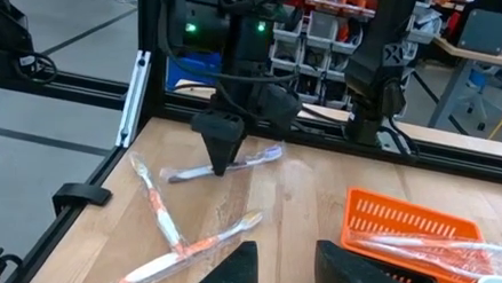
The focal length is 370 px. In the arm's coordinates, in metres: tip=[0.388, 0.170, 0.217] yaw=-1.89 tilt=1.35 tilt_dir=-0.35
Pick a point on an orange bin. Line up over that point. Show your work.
Orange bin: at (377, 213)
Where the gripper would land: below the image
Gap right in the image ≈ 0.164 m
Gap up in the image ≈ 0.273 m
Image right, in the arm's axes = (cos(yaw), sin(yaw)) = (cos(-1.89), sin(-1.89)) = (-0.314, -0.949)
Image up, in the arm's axes = (-sin(yaw), cos(yaw)) = (0.949, -0.314)
Move = gap right × image right + gap up × image up = 0.164 × (-0.314, -0.949) + 0.273 × (0.949, -0.314) = (0.208, -0.241) m
Goal = tip + move = (0.388, 0.170) + (0.208, -0.241) = (0.596, -0.071) m
Distance to move = √(0.208² + (-0.241)²) = 0.318 m
Already lined up (within 0.02 m)? 0.318 ≥ 0.02, so no
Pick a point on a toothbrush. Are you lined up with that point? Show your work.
Toothbrush: at (161, 266)
Where the gripper would land: below the image
Gap right in the image ≈ -0.075 m
Gap up in the image ≈ 0.183 m
Image right, in the arm's axes = (cos(yaw), sin(yaw)) = (cos(-1.89), sin(-1.89)) = (-0.314, -0.949)
Image up, in the arm's axes = (-sin(yaw), cos(yaw)) = (0.949, -0.314)
Move = gap right × image right + gap up × image up = -0.075 × (-0.314, -0.949) + 0.183 × (0.949, -0.314) = (0.197, 0.014) m
Goal = tip + move = (0.388, 0.170) + (0.197, 0.014) = (0.585, 0.184) m
Distance to move = √(0.197² + 0.014²) = 0.197 m
Lined up (within 0.02 m)? 0.197 ≥ 0.02, so no
